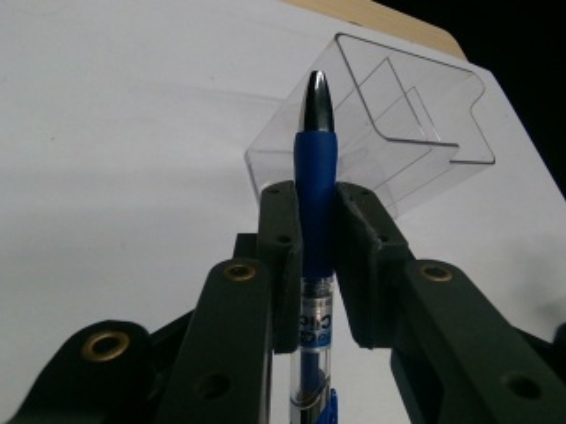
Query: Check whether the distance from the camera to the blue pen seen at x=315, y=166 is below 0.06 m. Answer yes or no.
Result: No.
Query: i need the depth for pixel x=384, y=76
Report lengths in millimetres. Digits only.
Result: 215
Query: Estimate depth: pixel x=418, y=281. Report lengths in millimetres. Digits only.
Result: 70
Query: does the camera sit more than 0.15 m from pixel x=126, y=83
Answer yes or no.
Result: Yes.
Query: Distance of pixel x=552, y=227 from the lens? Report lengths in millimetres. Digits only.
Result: 450
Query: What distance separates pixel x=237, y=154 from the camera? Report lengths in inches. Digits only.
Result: 9.9
